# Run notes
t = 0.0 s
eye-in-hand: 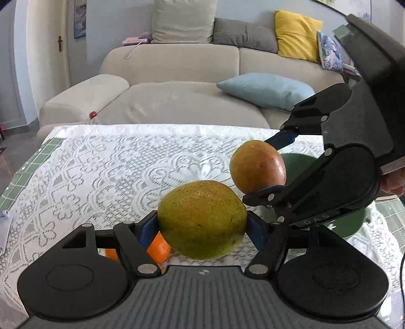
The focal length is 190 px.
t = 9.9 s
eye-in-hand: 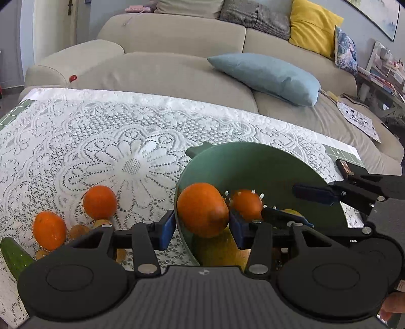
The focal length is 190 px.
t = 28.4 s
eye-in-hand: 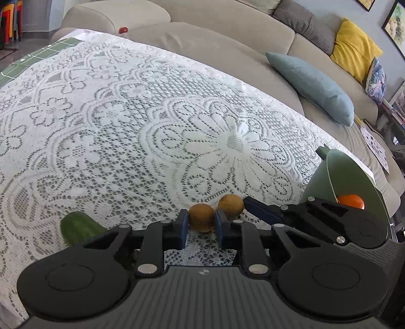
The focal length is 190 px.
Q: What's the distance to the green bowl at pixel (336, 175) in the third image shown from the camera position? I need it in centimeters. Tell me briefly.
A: The depth is 25.3 cm.
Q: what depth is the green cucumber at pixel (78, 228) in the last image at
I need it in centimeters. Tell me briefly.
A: It's roughly 10.7 cm from the lens.
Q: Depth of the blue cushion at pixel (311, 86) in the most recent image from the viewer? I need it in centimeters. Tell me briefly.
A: Depth: 60.0 cm.
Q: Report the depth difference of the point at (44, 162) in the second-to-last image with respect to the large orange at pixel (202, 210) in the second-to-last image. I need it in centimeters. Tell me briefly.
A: About 11.1 cm.
